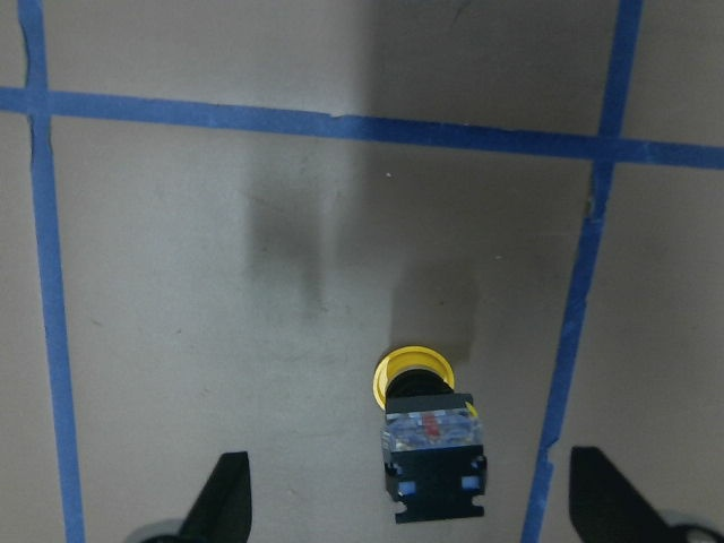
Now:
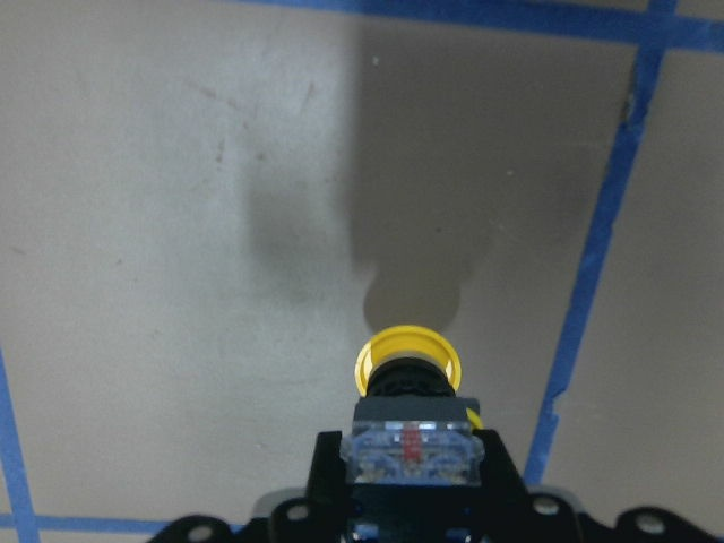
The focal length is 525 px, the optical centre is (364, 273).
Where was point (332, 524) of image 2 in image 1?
on the gripper
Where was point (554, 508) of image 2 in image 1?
on the gripper
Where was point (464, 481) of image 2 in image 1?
moved
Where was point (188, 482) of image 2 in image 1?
out of view
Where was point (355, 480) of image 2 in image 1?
moved
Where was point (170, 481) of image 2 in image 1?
out of view
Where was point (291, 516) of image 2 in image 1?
on the gripper
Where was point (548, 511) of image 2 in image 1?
on the gripper
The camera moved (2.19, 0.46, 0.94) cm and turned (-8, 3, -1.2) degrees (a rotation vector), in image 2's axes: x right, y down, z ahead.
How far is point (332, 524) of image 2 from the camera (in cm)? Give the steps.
In image 1: it moves with the camera, so can't triangulate
Estimated depth: about 11.5 cm
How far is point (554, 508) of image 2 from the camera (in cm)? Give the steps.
In image 1: it moves with the camera, so can't triangulate
Estimated depth: about 11.0 cm
